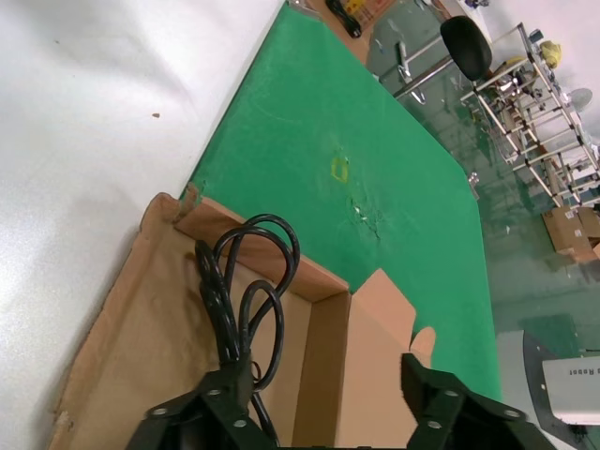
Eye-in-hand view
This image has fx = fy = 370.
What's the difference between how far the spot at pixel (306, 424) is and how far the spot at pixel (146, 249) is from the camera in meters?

0.06 metres

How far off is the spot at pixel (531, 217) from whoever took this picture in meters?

4.17 metres

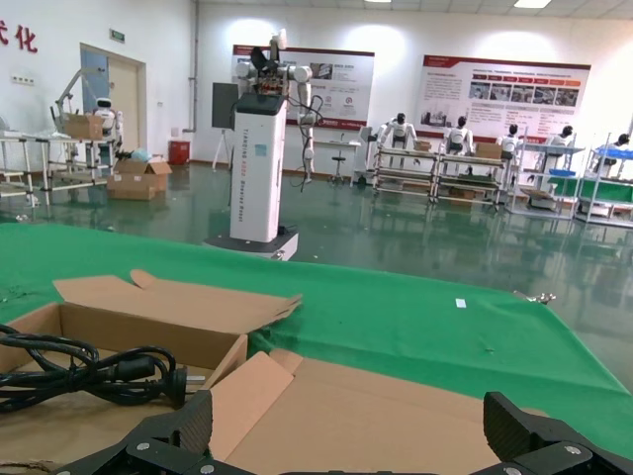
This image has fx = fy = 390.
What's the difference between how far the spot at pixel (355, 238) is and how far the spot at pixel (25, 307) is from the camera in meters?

3.32 metres

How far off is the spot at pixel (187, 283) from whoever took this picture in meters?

0.70 metres

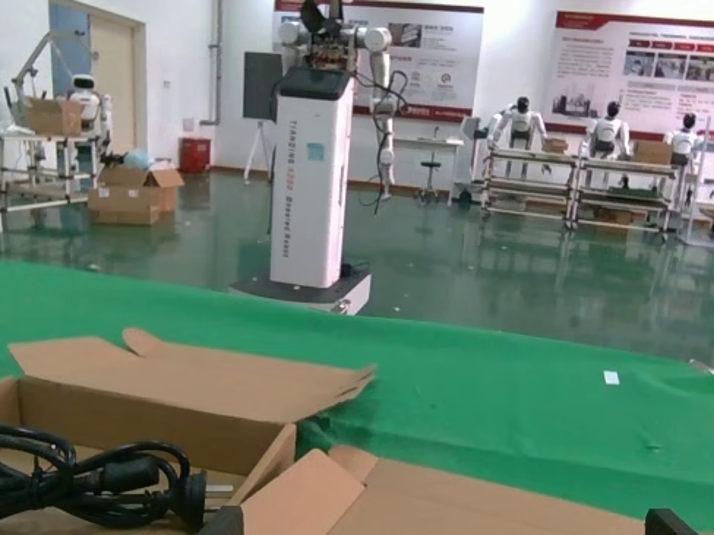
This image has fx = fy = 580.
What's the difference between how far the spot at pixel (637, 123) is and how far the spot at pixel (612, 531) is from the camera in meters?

5.69 metres

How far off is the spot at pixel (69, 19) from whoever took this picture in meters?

5.69 metres

